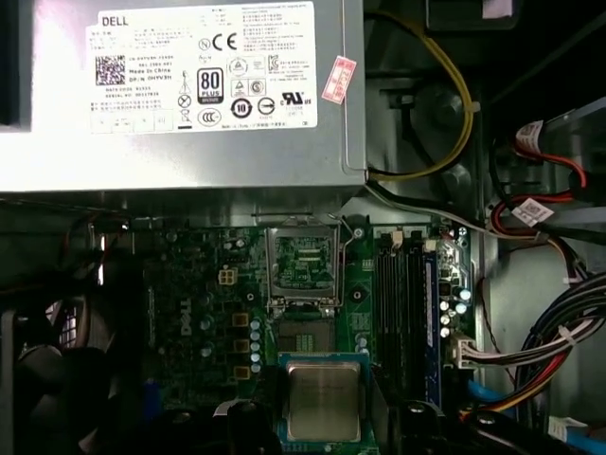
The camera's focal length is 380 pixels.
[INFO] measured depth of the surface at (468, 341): 0.24 meters
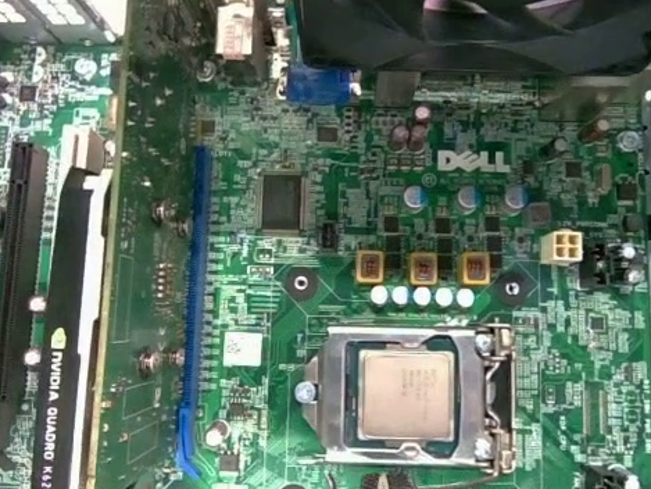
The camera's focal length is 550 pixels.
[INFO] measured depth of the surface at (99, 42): 0.21 meters
